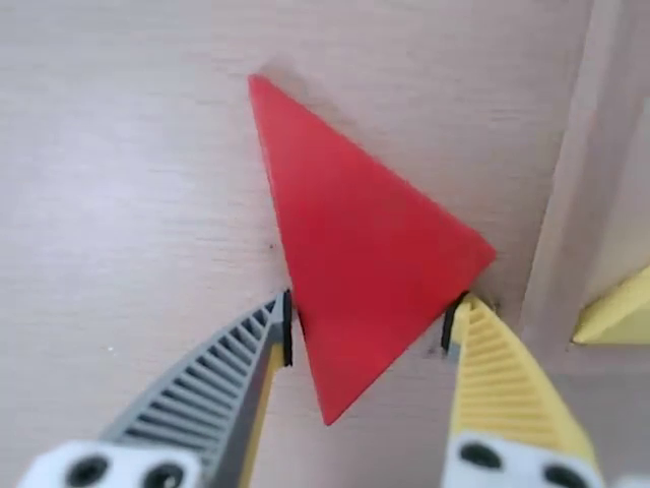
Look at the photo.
camera to the point at 134,292 distance pls
I need it in mm.

Approx. 128 millimetres

depth check: the point at 104,458 beyond the point at 235,339?

No

What is the depth value of the point at 496,95, in mm?

Approx. 103 millimetres

How distant is the point at 583,304 from the point at 496,95, in mm?

Approx. 61 millimetres

Estimate depth: the point at 21,15. I need it in mm.

Approx. 100 millimetres

Find the distance between the point at 634,340 and the camera. I need it in mm.

Approx. 123 millimetres

Is the point at 583,304 less than 170 millimetres from the camera?

Yes

